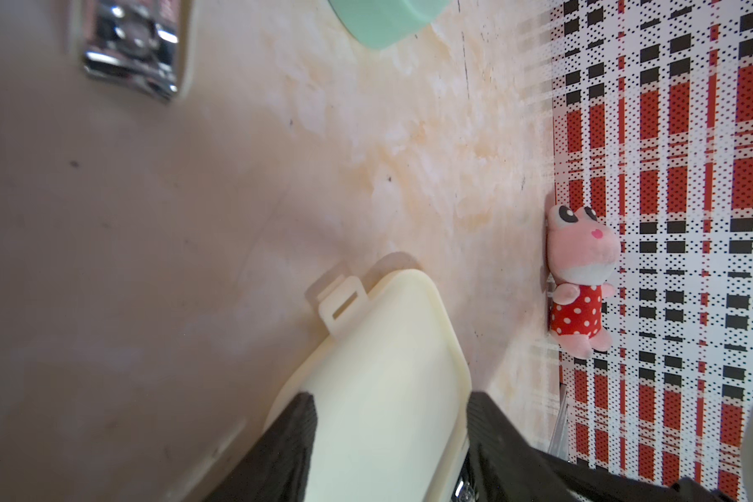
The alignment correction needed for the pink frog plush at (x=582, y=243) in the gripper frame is 25.9 cm to the right and 7.8 cm down.
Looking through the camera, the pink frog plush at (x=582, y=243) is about 38.0 cm away.
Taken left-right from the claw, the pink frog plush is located 25.9 cm to the right.
